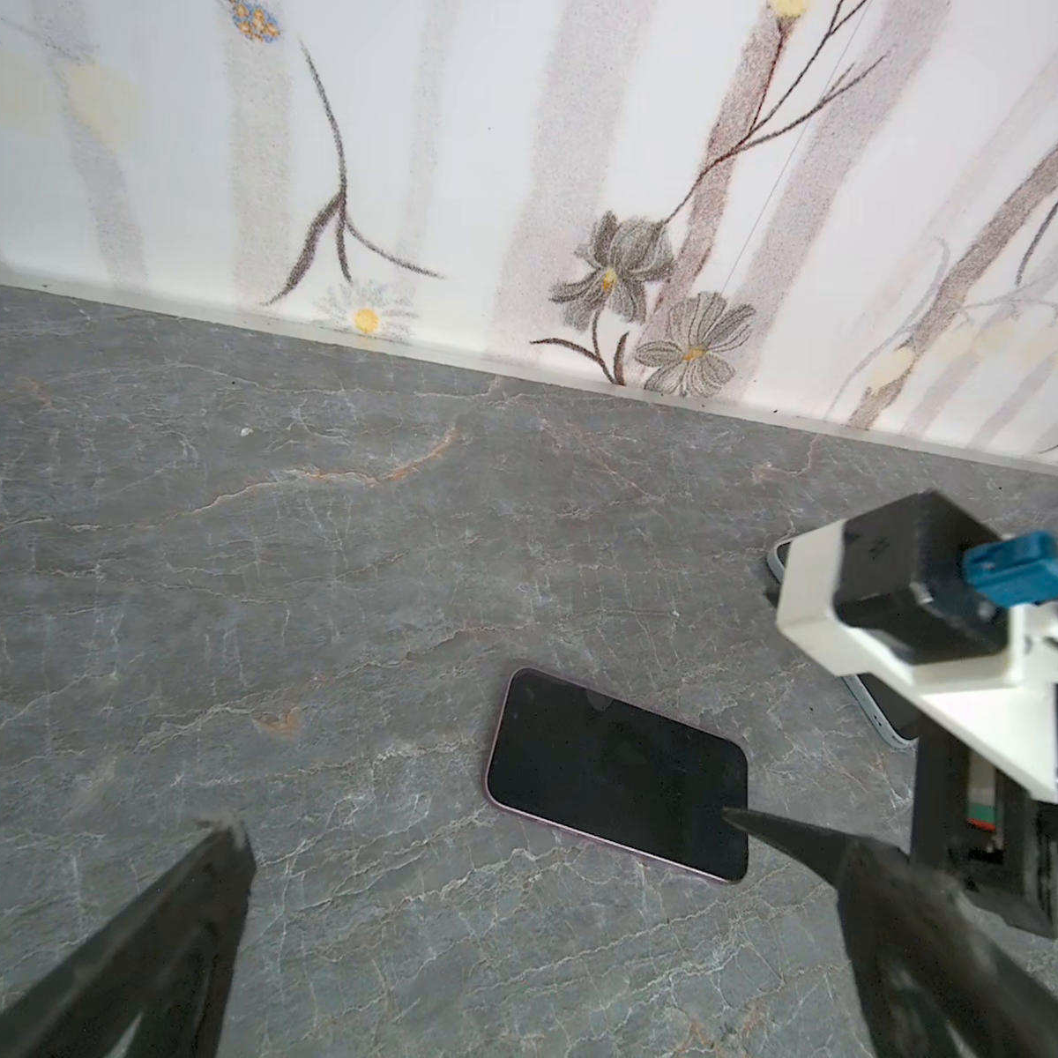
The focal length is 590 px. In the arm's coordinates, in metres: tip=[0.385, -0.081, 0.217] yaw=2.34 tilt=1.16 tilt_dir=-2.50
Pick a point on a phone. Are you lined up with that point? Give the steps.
Phone: pixel (619, 775)
Going straight down, the gripper lands at: (397, 966)
Error right in the image ≈ 0.106 m
Error up in the image ≈ 0.079 m
Image right, in the arm's axes = (cos(yaw), sin(yaw)) = (cos(2.34), sin(2.34)) = (-0.696, 0.718)
Image up, in the arm's axes = (-sin(yaw), cos(yaw)) = (-0.718, -0.696)
Move = error right * image right + error up * image up = 0.106 * (-0.696, 0.718) + 0.079 * (-0.718, -0.696) = (-0.130, 0.021) m
New position = tip + move = (0.385, -0.081) + (-0.130, 0.021) = (0.255, -0.060) m
Distance to move = sqrt((-0.130)^2 + 0.021^2) = 0.132 m
Lined up (within 0.02 m)? 0.132 >= 0.02, so no
